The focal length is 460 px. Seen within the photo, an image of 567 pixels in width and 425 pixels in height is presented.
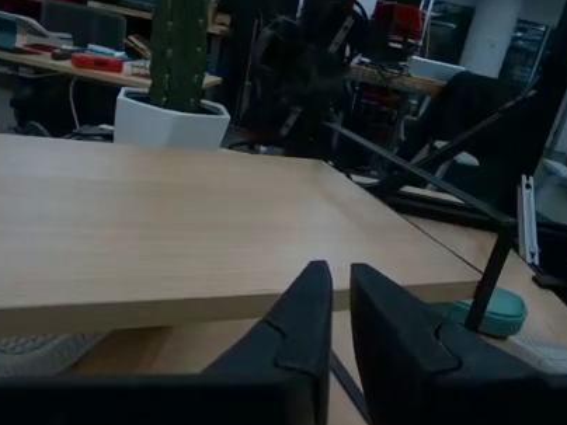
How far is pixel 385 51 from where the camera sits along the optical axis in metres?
3.39

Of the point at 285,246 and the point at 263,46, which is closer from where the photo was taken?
the point at 285,246

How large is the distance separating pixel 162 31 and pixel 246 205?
0.35 meters

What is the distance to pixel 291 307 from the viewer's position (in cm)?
7.9

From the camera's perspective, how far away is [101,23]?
9.425 ft

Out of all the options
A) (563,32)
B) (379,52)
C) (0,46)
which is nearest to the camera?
(563,32)

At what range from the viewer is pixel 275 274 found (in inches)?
8.50

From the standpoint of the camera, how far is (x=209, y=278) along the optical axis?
0.667ft

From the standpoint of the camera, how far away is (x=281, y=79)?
1.924ft

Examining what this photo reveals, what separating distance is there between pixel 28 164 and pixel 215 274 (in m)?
0.16

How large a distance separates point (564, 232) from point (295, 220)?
0.78 m

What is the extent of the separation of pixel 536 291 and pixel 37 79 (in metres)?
2.81

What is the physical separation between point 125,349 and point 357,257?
0.21 meters

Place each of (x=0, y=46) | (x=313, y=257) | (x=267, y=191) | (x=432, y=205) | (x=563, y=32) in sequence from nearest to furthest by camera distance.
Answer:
(x=313, y=257) < (x=267, y=191) < (x=563, y=32) < (x=432, y=205) < (x=0, y=46)

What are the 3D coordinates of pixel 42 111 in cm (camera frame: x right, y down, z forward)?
(-139.9, -58.8, 267.2)

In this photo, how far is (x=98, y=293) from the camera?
17.7 cm

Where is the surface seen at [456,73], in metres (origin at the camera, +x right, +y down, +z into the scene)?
(0.939, -0.752, 2.415)

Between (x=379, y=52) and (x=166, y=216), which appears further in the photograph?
(x=379, y=52)

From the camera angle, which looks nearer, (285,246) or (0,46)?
(285,246)

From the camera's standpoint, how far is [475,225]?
808 mm

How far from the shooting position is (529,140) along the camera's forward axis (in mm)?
759

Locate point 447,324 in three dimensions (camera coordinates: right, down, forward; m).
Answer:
(0.026, 0.018, 0.071)

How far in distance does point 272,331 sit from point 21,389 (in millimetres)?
40
